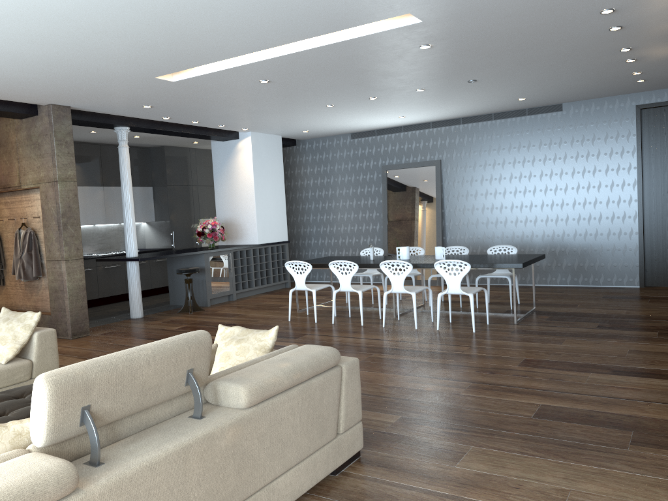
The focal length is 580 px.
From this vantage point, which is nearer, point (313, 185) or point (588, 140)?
point (588, 140)

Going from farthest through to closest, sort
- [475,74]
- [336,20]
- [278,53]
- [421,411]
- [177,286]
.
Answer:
[177,286] → [475,74] → [278,53] → [336,20] → [421,411]

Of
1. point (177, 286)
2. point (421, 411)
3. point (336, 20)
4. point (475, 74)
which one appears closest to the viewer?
point (421, 411)

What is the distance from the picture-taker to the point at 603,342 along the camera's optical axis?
5.71 m

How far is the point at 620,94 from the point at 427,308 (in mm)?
4542

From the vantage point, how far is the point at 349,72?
256 inches

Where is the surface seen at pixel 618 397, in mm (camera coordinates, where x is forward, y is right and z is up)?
(4128, 2032, -1050)

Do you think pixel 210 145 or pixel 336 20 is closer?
pixel 336 20

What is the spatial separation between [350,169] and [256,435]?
9.38m

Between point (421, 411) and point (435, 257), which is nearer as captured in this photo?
point (421, 411)

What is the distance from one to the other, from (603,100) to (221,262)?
672cm

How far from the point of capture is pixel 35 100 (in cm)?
703

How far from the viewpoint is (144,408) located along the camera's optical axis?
231 centimetres

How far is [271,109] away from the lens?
847cm

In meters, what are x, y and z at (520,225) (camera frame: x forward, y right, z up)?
(9.92, 3.20, 0.43)

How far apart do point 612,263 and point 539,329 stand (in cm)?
355

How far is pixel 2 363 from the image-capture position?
4.58 meters

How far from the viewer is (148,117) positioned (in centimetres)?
858

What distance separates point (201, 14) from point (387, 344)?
12.0 ft

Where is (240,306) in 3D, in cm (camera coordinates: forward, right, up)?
(938, -152, -92)

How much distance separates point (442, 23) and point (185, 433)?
4079 millimetres

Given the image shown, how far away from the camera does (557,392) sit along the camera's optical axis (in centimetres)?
432

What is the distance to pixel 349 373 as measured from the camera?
10.7 ft
